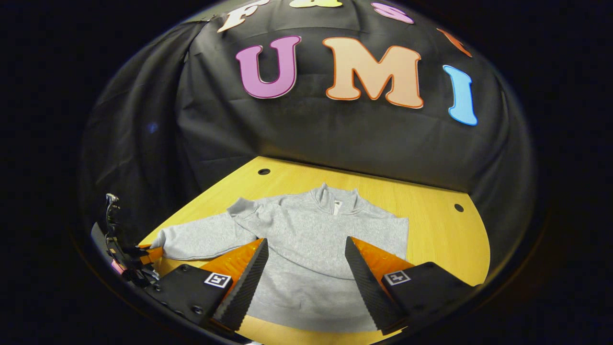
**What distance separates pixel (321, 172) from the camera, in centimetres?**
It's 65.9 cm away.

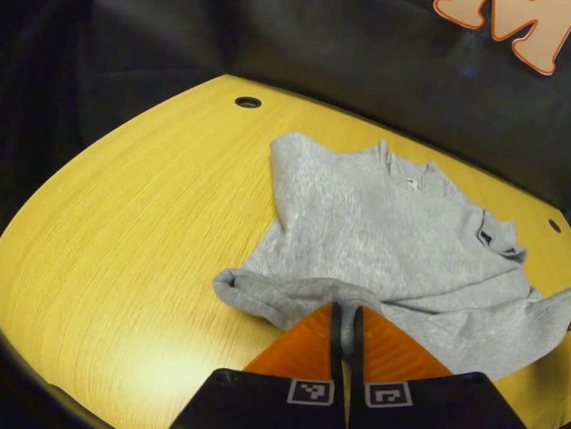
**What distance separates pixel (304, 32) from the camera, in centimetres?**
It's 44.6 cm away.

